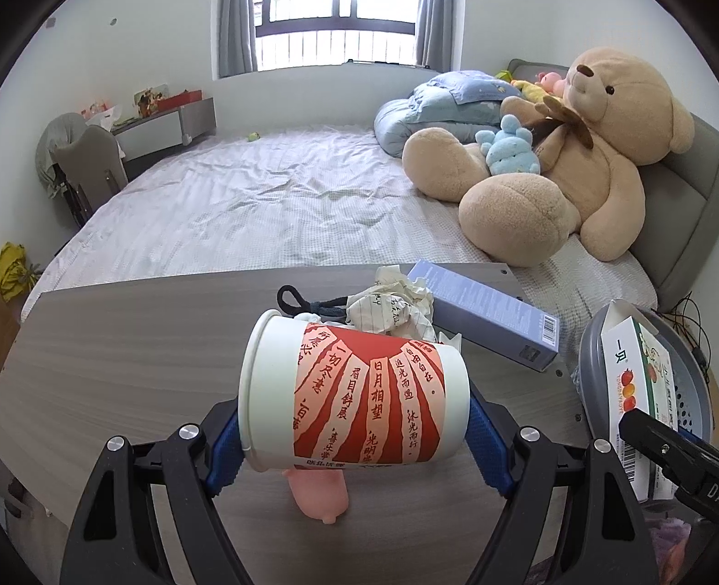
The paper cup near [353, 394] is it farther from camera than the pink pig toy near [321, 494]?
no

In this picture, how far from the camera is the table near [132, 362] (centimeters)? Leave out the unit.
19.8

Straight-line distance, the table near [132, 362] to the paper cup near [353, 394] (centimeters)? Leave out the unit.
24.6

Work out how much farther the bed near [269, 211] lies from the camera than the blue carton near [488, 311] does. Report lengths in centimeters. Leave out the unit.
38.2

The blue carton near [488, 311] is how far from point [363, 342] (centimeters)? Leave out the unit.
15.8

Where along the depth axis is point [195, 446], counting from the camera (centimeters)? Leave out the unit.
6.2

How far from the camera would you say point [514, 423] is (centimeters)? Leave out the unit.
7.5

